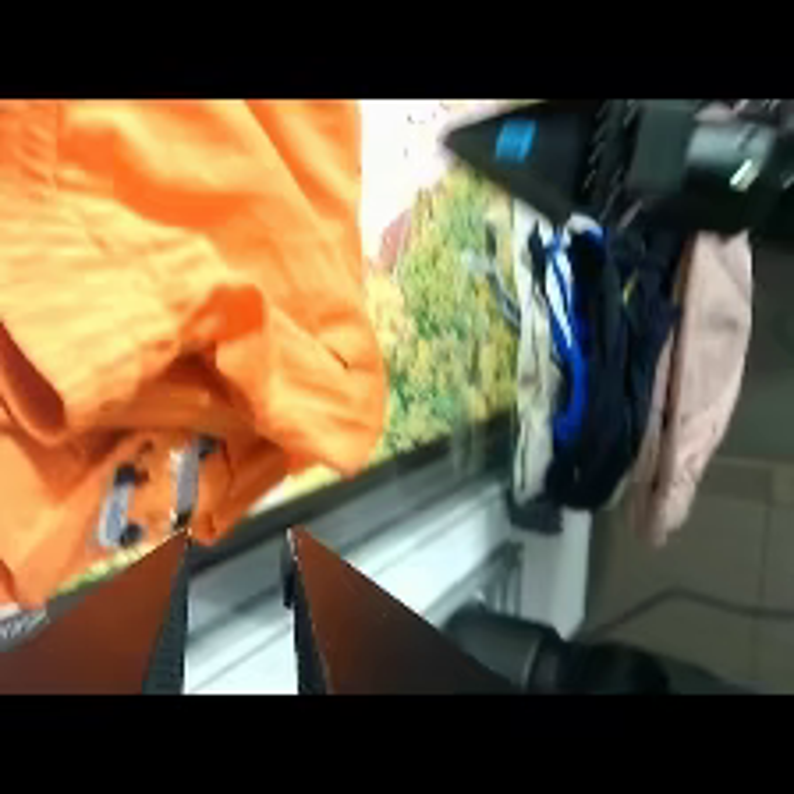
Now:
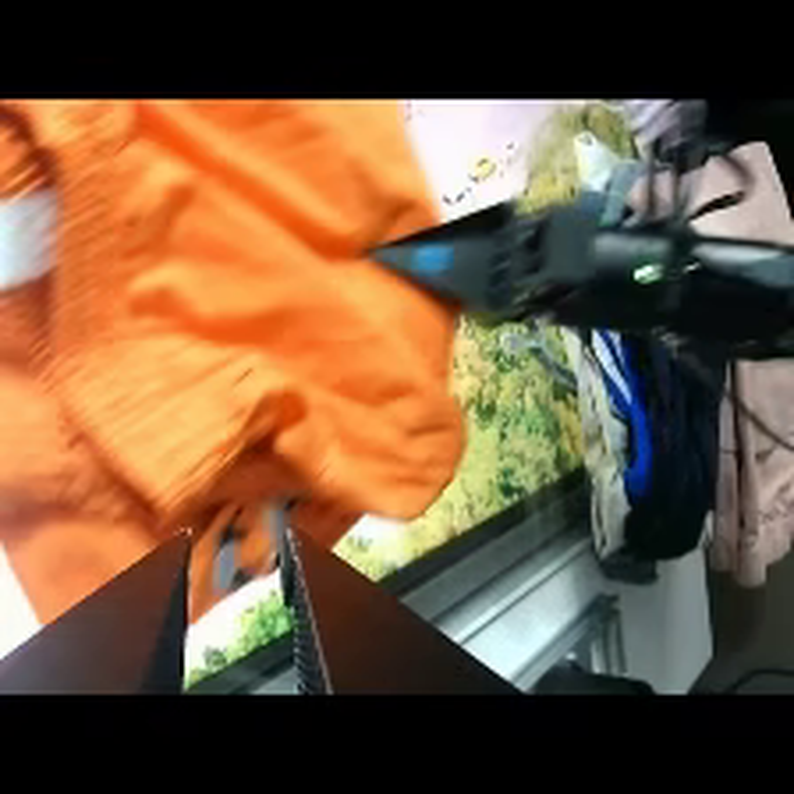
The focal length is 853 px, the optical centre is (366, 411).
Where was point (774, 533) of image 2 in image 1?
[676, 500]
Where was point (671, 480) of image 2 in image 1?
[600, 431]
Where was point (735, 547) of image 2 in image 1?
[644, 508]
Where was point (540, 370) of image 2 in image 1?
[489, 300]
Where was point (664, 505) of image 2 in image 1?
[588, 455]
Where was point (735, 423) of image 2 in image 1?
[668, 383]
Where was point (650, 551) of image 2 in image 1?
[566, 500]
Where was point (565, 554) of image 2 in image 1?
[480, 496]
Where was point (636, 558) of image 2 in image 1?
[550, 506]
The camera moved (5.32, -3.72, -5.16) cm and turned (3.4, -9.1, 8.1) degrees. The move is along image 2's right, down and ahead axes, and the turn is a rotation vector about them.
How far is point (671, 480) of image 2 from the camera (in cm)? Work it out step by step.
Same point in image 1: (600, 431)
Lens distortion: small
With the camera's turn undone = (600, 431) rotated by (-3.4, 9.1, -8.1) degrees = (758, 439)
Shift in x = 758 - 671 = 87 px
Pixels from centre = 758 - 366 = 392 px
Depth = (focal length * move right - pixels from centre * move ahead) / shift = (853 * 5.32 - 392 * (-5.16)) / 87 = (4537.96 - (-2022.72)) / 87 = 6560.68 / 87 = 75.4 cm
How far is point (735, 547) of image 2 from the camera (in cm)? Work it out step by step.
Same point in image 1: (644, 508)
Lens distortion: small
With the camera's turn undone = (644, 508) rotated by (-3.4, 9.1, -8.1) degrees = (822, 515)
Shift in x = 822 - 735 = 87 px
Pixels from centre = 822 - 366 = 456 px
Depth = (focal length * move right - pixels from centre * move ahead) / shift = (853 * 5.32 - 456 * (-5.16)) / 87 = (4537.96 - (-2352.96)) / 87 = 6890.92 / 87 = 79.2 cm
